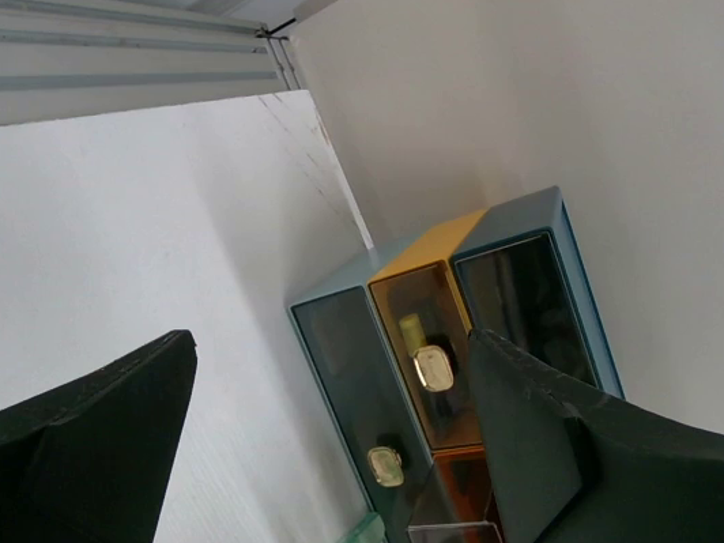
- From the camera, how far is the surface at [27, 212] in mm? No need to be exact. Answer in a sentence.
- The surface at [27, 212] is at a depth of 284 millimetres.
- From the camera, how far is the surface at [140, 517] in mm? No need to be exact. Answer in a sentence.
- The surface at [140, 517] is at a depth of 110 millimetres.
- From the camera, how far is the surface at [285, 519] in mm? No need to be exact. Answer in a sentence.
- The surface at [285, 519] is at a depth of 396 millimetres.
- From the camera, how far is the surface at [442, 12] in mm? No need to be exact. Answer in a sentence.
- The surface at [442, 12] is at a depth of 604 millimetres.
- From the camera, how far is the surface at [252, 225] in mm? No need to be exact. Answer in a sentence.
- The surface at [252, 225] is at a depth of 466 millimetres.
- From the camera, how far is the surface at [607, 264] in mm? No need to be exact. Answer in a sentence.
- The surface at [607, 264] is at a depth of 624 millimetres.
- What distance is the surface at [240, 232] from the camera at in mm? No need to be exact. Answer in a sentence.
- The range from the camera to the surface at [240, 232] is 447 millimetres.
